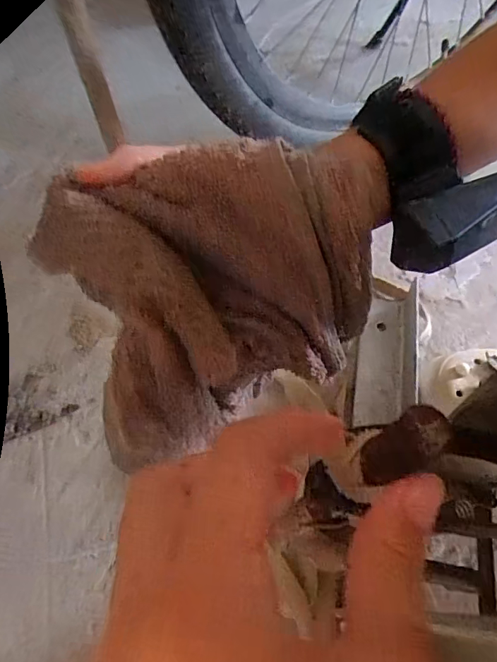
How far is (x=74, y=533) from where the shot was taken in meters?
0.382

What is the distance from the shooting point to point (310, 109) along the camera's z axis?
20.91 inches

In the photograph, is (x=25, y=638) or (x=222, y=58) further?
(x=222, y=58)

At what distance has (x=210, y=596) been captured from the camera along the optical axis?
0.307 ft

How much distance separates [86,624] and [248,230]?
1.102 ft

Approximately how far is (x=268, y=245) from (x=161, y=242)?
0.046 metres

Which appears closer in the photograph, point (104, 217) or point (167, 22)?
point (104, 217)

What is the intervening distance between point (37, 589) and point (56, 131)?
1.767 ft

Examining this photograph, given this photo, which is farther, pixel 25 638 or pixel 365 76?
pixel 365 76

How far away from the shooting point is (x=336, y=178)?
18.6 cm

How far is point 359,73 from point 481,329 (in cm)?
54.6

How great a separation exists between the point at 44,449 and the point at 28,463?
1.7 centimetres

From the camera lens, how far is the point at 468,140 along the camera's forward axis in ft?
0.791

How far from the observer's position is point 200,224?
0.194m

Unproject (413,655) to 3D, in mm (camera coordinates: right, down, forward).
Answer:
(32, 63, 87)

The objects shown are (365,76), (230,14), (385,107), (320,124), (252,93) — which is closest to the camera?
(385,107)

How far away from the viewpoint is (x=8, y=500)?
0.393 metres

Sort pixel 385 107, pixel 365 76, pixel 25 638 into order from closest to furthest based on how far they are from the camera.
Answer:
pixel 385 107
pixel 25 638
pixel 365 76

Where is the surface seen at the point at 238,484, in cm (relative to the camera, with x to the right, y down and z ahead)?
(-0.3, 4.1, 12.0)

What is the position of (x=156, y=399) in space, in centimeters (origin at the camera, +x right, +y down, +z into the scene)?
(-3.6, 2.7, 17.7)

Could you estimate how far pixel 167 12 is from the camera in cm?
35.3

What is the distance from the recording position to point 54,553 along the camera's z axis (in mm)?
373
